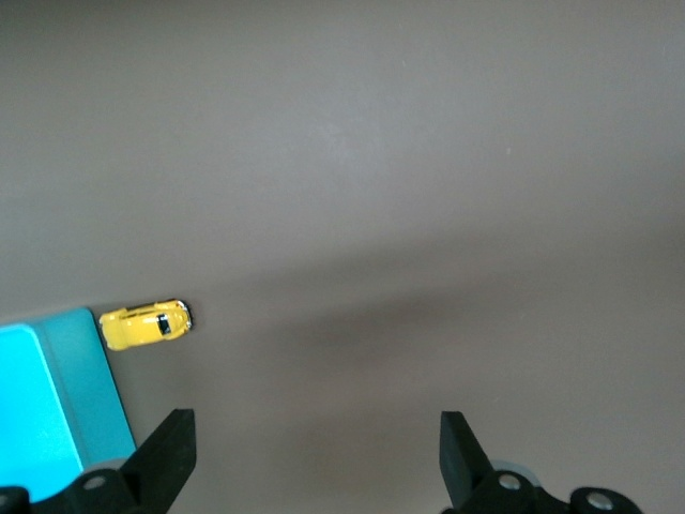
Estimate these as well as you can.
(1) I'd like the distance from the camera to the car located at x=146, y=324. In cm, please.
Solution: Along the camera's viewing axis, the car located at x=146, y=324 is 48.9cm out.
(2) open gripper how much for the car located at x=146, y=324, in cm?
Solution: Measured across, the car located at x=146, y=324 comes to 4.4cm.
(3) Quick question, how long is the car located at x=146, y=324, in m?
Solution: In the real world, the longest dimension of the car located at x=146, y=324 is about 0.109m.
